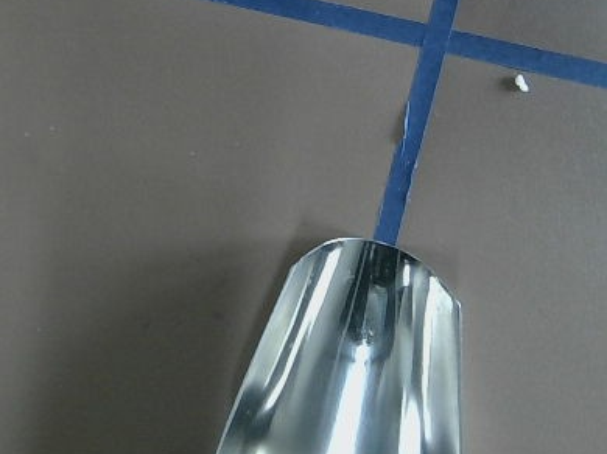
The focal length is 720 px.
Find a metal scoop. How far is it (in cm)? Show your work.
Pixel: (340, 443)
Edge pixels: (242, 387), (458, 387)
Size in pixels = 458 - 242 = 216 px
True size ≈ 9.0 cm
Distance = focal length * true size / size in pixels = 720 * 9.0 / 216 = 30.0 cm
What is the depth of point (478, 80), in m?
0.30
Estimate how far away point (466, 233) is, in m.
0.31
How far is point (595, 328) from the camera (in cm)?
30.6
